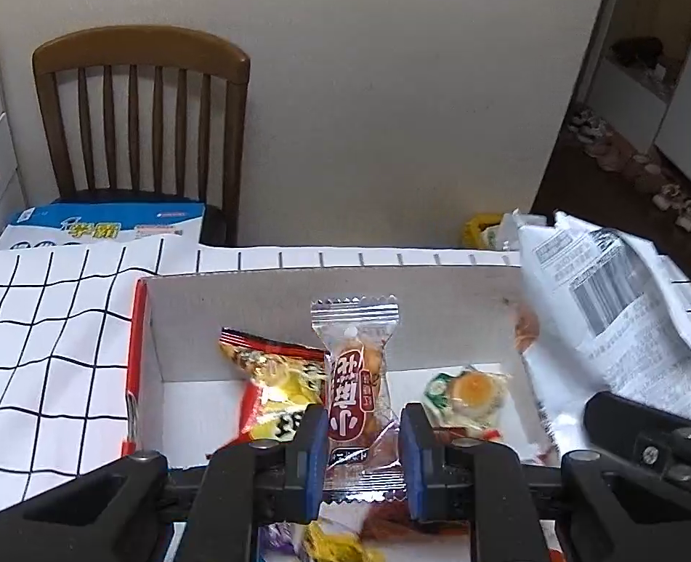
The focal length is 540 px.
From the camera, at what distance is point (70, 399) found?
364mm

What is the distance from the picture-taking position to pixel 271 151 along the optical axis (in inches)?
45.66

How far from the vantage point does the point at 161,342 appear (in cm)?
35.6

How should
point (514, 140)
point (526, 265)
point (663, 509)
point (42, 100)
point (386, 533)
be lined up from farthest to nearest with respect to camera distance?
point (514, 140), point (42, 100), point (386, 533), point (526, 265), point (663, 509)

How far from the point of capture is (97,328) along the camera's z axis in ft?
1.34

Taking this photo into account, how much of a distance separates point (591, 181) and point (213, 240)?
1.91 metres

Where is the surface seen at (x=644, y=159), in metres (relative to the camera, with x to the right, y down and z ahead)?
(1.463, -0.603, 2.341)

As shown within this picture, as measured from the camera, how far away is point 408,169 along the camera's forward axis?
125.9 cm

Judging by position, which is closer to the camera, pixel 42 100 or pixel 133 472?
pixel 133 472

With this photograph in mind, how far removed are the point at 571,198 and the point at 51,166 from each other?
1.95 metres

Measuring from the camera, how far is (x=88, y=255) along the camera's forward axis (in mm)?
465

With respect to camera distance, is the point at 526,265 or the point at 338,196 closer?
the point at 526,265

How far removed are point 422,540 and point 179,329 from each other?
205mm

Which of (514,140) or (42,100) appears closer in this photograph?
(42,100)

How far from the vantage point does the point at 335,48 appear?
3.359 ft

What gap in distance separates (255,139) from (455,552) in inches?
38.96

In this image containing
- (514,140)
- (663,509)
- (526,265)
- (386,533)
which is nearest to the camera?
(663,509)

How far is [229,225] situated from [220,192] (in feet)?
0.23

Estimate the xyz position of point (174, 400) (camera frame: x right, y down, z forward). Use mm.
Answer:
(-125, 86, 377)

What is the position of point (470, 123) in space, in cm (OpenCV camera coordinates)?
(28.8, -36.5, 120.5)

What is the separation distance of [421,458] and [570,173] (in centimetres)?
247.8

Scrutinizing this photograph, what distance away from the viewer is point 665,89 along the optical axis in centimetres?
222.2

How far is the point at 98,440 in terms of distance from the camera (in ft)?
1.13
